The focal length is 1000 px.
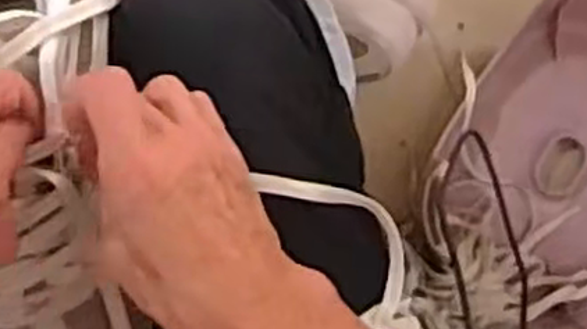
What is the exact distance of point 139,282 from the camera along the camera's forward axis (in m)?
0.380

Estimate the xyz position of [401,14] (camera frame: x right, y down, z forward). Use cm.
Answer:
(8.3, -11.6, 76.8)

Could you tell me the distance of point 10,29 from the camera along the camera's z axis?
0.433m

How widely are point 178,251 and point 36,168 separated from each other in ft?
0.337

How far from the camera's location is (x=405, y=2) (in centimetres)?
76.8

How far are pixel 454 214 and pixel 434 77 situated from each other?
129 mm

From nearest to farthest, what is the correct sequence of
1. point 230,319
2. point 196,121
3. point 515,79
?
point 230,319, point 196,121, point 515,79

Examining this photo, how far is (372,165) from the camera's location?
92.8 centimetres

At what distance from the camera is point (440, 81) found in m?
0.930

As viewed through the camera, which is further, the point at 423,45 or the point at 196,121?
the point at 423,45

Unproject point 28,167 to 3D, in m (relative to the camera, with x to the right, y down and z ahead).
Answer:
(-0.116, 0.001, 0.441)

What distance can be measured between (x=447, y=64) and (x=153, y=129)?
0.578 meters

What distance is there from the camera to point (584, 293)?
2.924 feet

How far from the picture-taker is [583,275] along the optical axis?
2.993 ft

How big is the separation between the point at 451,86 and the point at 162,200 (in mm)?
595

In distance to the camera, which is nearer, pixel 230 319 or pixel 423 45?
pixel 230 319

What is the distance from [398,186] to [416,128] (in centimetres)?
5.7

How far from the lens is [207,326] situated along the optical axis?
1.242 feet

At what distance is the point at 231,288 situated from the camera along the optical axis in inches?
14.77

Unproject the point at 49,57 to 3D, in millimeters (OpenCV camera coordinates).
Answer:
(-104, -46, 428)

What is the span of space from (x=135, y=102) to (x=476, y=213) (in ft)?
1.867

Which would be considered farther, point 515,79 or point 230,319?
point 515,79

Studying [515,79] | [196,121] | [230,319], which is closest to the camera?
[230,319]
